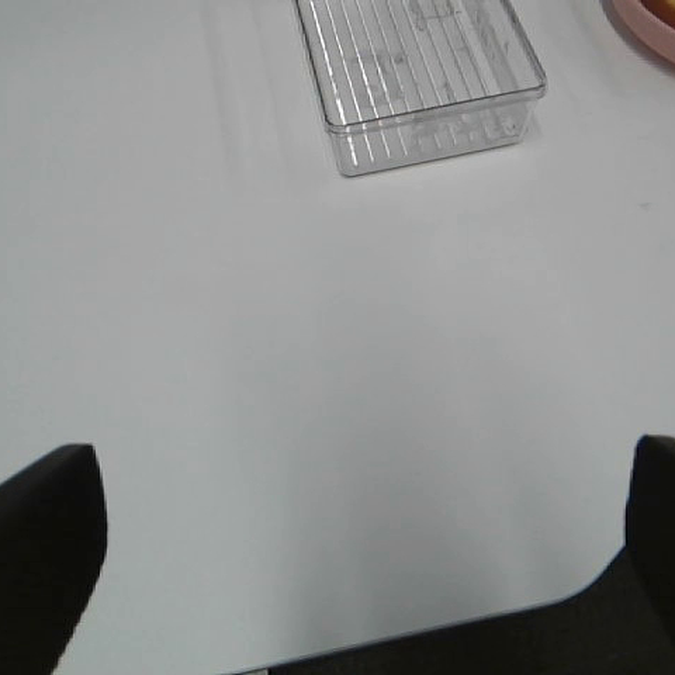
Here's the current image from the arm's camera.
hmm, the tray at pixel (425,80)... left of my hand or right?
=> Right
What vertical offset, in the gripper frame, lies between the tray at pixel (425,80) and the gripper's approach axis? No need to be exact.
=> Up 0.05 meters
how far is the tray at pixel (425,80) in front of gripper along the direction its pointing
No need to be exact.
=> Around 0.40 meters
